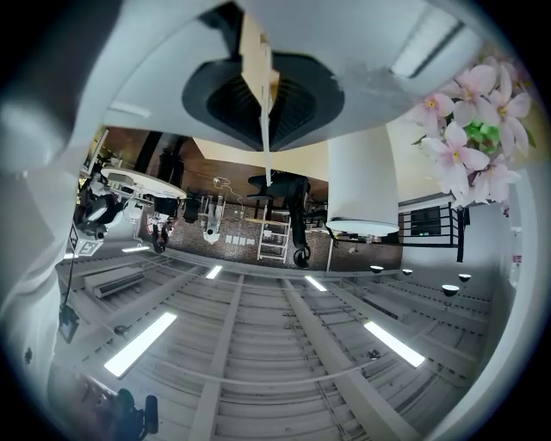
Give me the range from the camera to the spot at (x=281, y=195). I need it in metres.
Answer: 1.42 meters
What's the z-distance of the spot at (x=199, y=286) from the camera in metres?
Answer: 3.21 meters
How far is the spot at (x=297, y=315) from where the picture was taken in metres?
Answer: 2.61 meters
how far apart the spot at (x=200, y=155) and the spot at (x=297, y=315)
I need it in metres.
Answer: 3.79 meters
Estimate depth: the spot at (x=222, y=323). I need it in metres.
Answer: 2.01 meters
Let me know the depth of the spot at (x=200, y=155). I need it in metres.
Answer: 1.76 meters
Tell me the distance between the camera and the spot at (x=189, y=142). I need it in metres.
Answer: 1.43 meters
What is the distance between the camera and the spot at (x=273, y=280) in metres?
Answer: 4.66 meters
